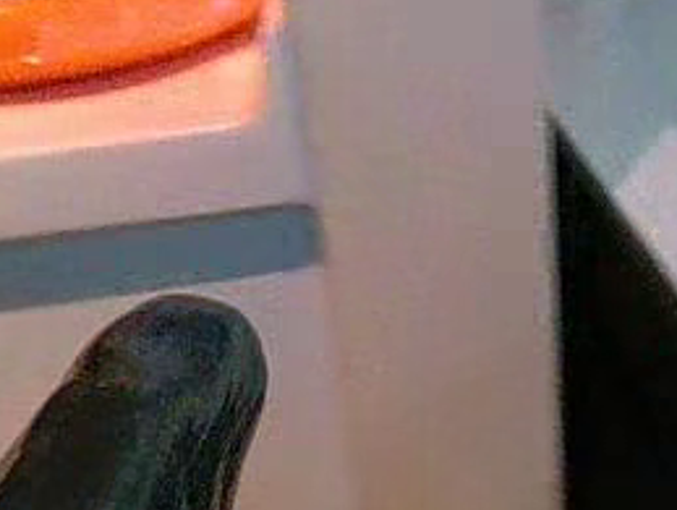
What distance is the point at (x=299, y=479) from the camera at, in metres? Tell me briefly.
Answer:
Measured from the camera, the point at (x=299, y=479) is 0.477 metres away.
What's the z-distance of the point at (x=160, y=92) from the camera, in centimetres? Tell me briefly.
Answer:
The distance between the lens and the point at (x=160, y=92) is 44.8 centimetres.
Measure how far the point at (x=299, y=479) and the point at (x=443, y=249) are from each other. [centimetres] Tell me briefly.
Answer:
Taking depth into account, the point at (x=299, y=479) and the point at (x=443, y=249) are 13.1 centimetres apart.
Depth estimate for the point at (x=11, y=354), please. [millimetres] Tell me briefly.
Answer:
Looking through the camera, the point at (x=11, y=354) is about 447 millimetres away.
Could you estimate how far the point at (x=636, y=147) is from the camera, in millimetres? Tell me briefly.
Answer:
Along the camera's viewing axis, the point at (x=636, y=147) is 537 millimetres out.
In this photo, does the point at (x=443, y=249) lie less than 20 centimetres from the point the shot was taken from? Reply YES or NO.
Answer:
NO
